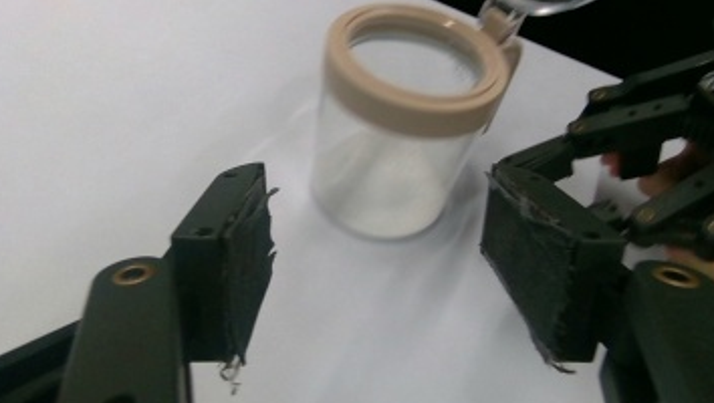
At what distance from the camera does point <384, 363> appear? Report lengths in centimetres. 19.8 centimeters
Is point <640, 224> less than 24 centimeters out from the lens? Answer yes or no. yes
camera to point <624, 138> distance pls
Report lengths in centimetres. 20.9 centimeters
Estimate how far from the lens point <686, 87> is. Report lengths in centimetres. 20.4 centimeters
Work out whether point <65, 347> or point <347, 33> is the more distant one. point <347, 33>
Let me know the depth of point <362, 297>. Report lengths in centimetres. 21.7 centimeters
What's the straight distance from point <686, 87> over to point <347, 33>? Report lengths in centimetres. 15.8 centimeters
